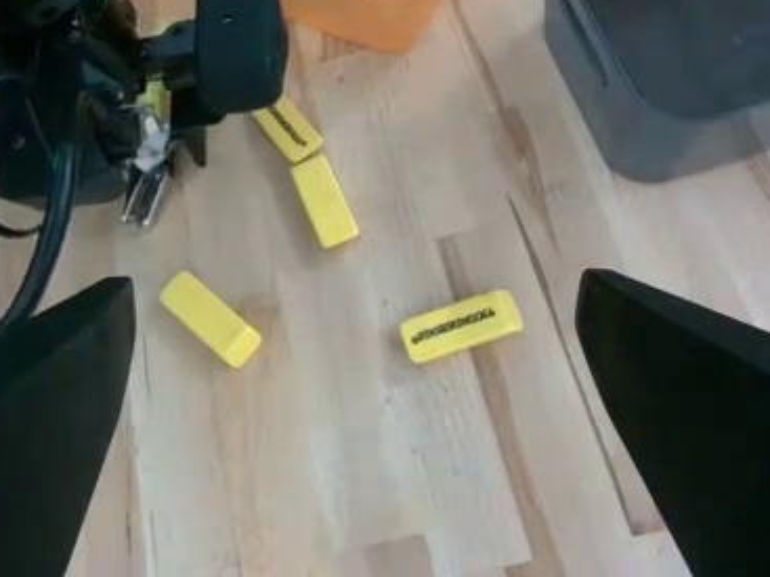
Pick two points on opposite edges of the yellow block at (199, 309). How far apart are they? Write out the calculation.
Real size ≈ 5.8 cm
Endpoints: (171, 284), (250, 355)
Apparent size = √((250 - 171)² + (355 - 284)²) = 106 px
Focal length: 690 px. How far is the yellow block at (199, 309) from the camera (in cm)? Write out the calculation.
Distance from the camera = focal length × real size / apparent size = 690 × 5.8 / 106 = 37.8 cm
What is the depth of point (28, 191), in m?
0.285
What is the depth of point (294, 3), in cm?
41.1
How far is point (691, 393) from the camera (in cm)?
8.0
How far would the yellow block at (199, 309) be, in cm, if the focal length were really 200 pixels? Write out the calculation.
Distance from the camera = focal length × real size / apparent size = 200 × 5.8 / 106 = 10.9 cm
